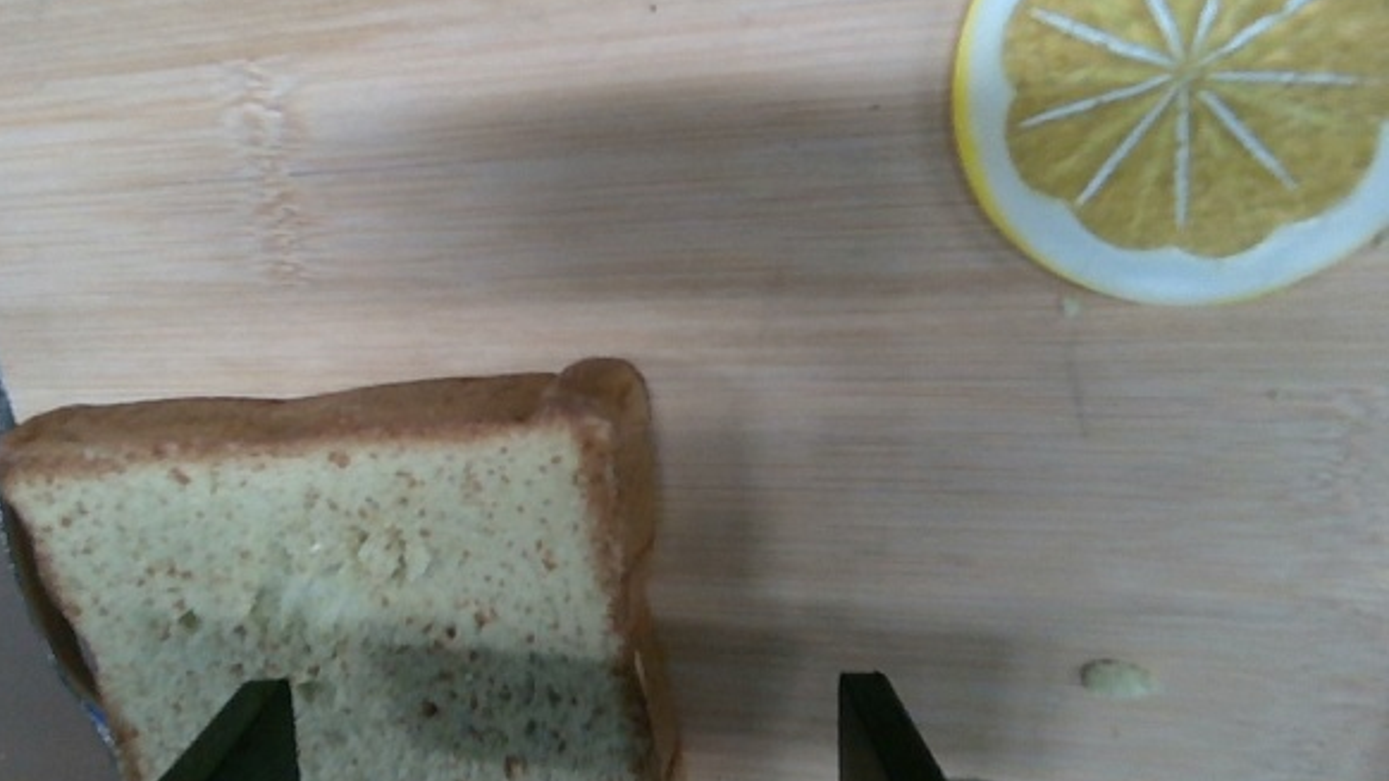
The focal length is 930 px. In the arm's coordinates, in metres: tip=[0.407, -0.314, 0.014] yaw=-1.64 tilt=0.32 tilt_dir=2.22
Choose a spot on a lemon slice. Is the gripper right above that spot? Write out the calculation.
Lemon slice: pixel (1175, 60)
Where the gripper would land: (569, 688)
Offset right in the picture ≈ 0.082 m
Offset up in the picture ≈ 0.106 m
Picture right, in the arm's axes = (cos(yaw), sin(yaw)) = (cos(-1.64), sin(-1.64)) = (-0.069, -0.998)
Picture up, in the arm's axes = (-sin(yaw), cos(yaw)) = (0.998, -0.069)
Move = offset right · picture right + offset up · picture up = 0.082 · (-0.069, -0.998) + 0.106 · (0.998, -0.069) = (0.100, -0.089) m
Target = tip + move = (0.407, -0.314) + (0.100, -0.089) = (0.507, -0.403) m
Distance to move = √(0.100² + (-0.089)²) = 0.134 m
Lined up (within 0.02 m)? 0.134 ≥ 0.02, so no
